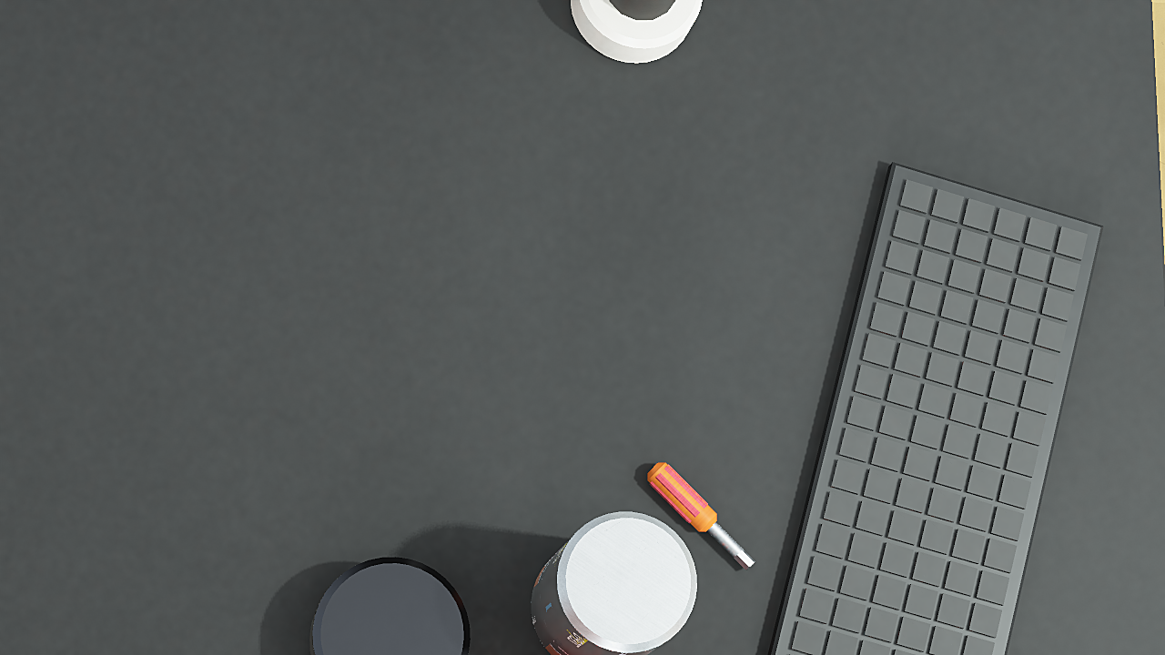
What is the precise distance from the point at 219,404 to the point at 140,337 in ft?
0.189

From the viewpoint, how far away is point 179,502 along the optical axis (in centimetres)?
162.1

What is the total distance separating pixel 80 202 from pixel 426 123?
200 mm

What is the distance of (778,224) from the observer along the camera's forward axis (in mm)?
1709

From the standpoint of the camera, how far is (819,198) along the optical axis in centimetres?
171.6

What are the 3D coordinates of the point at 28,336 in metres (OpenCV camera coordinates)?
(-0.305, 0.005, 1.629)

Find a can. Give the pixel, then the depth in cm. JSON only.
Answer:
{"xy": [614, 589], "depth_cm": 153.4}

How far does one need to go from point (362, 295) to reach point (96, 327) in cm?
14.9

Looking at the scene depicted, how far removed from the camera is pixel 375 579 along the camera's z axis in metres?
1.592

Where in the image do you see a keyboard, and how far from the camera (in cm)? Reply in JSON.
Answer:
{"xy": [938, 425], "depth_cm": 167.8}

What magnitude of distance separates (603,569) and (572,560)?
0.017 m

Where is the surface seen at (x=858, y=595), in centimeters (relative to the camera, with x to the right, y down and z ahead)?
(15.4, 14.9, 164.9)

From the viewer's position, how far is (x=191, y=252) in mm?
1653

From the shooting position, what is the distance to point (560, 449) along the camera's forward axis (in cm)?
166.0

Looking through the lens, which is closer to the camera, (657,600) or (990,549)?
(657,600)

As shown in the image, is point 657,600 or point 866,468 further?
point 866,468

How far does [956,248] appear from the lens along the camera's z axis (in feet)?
5.596

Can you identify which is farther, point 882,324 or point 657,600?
point 882,324

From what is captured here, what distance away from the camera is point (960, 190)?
1.715m
